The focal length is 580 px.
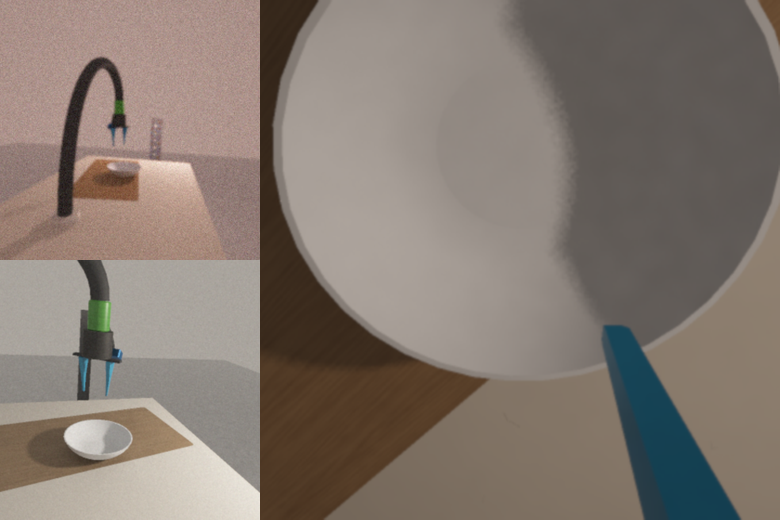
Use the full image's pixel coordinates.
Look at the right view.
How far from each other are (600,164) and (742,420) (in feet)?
0.596

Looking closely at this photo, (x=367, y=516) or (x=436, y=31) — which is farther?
(x=367, y=516)

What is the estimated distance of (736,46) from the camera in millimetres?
198

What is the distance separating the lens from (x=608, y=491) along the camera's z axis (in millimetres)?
357

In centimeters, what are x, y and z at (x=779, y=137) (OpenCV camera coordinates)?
(8.9, -4.2, 20.4)

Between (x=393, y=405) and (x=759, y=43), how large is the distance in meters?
0.241

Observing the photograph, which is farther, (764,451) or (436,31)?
(764,451)

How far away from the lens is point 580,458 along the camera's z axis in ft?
1.119

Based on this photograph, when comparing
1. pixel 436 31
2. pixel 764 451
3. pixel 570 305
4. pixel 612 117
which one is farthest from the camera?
pixel 764 451

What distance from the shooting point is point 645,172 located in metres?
0.247

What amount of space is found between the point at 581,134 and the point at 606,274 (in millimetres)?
63

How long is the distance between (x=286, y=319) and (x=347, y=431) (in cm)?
8.0

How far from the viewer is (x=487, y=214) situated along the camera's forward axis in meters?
0.255

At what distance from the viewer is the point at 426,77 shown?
0.732 ft

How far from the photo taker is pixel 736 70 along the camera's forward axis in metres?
0.205

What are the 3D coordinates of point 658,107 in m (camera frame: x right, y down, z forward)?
(0.055, -0.060, 0.231)

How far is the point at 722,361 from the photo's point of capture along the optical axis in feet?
1.016

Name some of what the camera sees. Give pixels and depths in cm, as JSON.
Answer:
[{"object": "bowl", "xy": [529, 169], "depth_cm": 24.5}]
